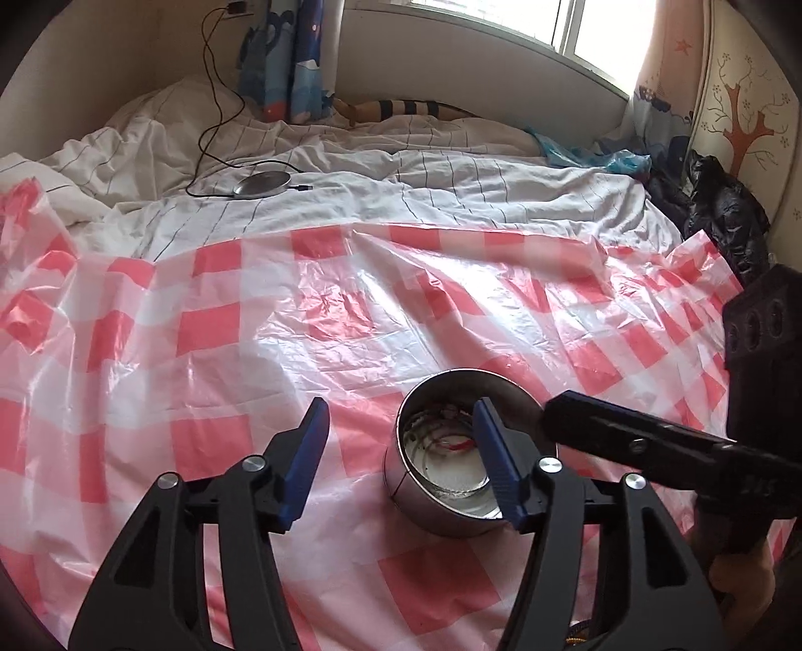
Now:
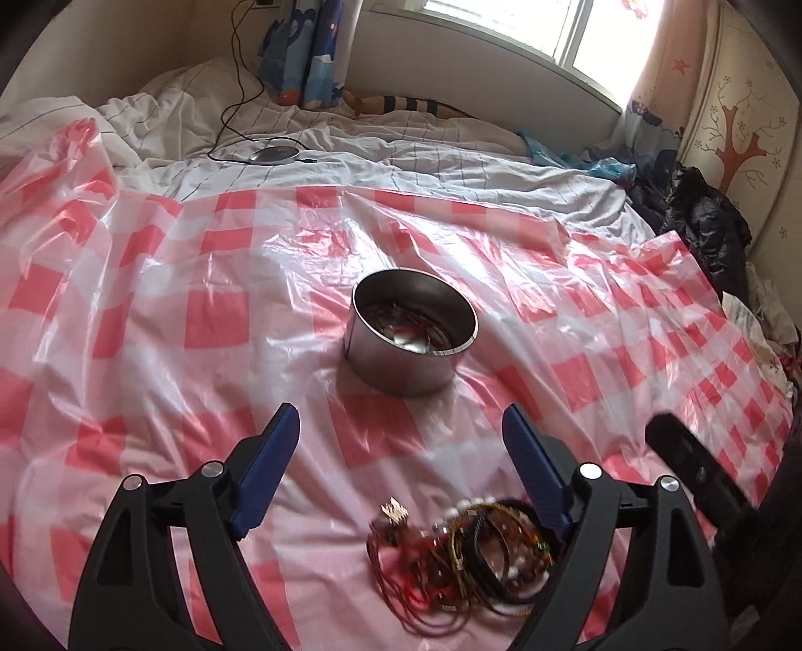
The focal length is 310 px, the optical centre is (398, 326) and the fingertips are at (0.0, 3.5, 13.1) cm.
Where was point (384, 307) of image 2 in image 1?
[432, 411]
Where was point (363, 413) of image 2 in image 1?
[423, 571]
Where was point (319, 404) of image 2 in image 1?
[367, 571]
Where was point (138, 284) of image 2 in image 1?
[109, 406]
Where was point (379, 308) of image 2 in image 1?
[426, 414]
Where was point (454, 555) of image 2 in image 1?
out of view
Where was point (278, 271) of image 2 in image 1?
[280, 378]
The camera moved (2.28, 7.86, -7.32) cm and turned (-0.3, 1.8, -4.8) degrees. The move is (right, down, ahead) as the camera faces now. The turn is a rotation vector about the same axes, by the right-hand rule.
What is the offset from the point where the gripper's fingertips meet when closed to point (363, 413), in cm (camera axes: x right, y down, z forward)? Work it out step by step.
Match in image 1: (423, 571)
Lens distortion: too large to triangulate
Estimated depth ≈ 20.8 cm
Right of the camera ≈ -2.4 cm
Down from the camera ≈ 6.1 cm
Offset = (right, down, depth) - fingertips = (-2.4, 6.1, 20.8) - (0.0, 3.5, 13.1) = (-2.4, 2.6, 7.7) cm
If I closed now, would that point be between the fingertips? no
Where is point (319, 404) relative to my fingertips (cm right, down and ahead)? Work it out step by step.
Match in image 1: (367, 571)
Lens distortion: too large to triangulate
Estimated depth ≈ 20.4 cm
Right of the camera ≈ -5.4 cm
Down from the camera ≈ 5.4 cm
Offset = (right, down, depth) - fingertips = (-5.4, 5.4, 20.4) - (0.0, 3.5, 13.1) = (-5.4, 1.9, 7.3) cm
If I closed now, would that point be between the fingertips? no
